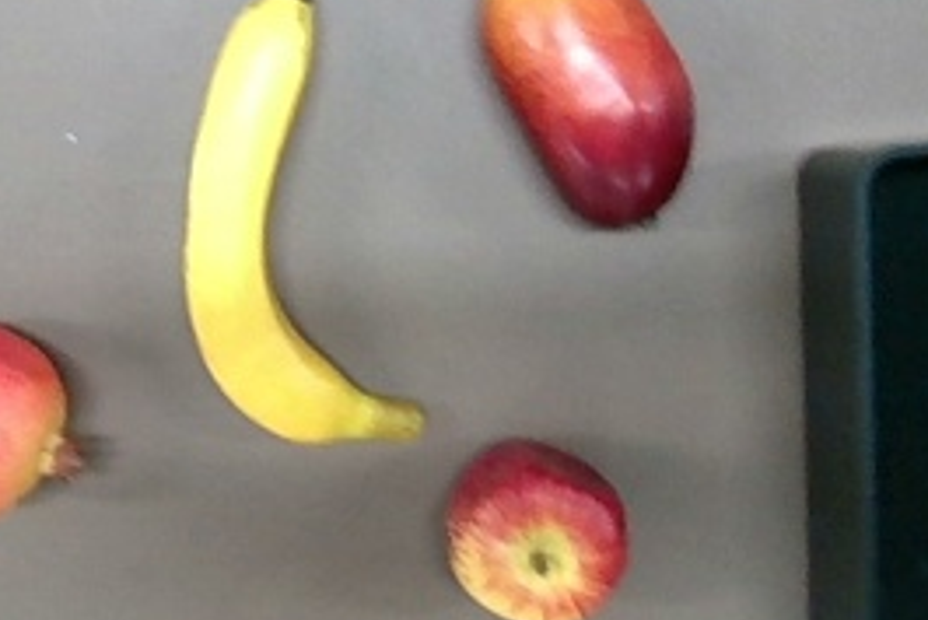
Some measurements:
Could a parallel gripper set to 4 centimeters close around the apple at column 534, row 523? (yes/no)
No.
